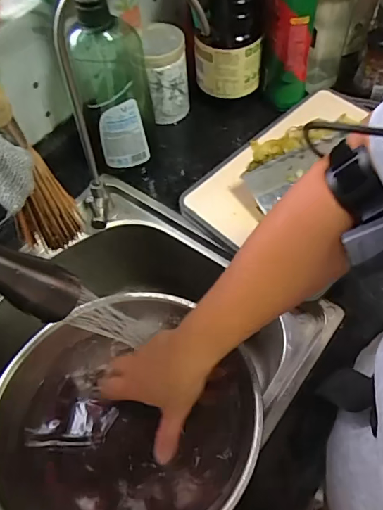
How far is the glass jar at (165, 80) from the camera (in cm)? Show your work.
Endpoints: (160, 22), (176, 124)
Actual size ~ 16.1 cm
Apparent size = sqrt((176 - 160)**2 + (124 - 22)**2) = 103 px
Focal length ~ 440 px
Depth = focal length * actual size / apparent size = 440 * 16.1 / 103 = 68.8 cm
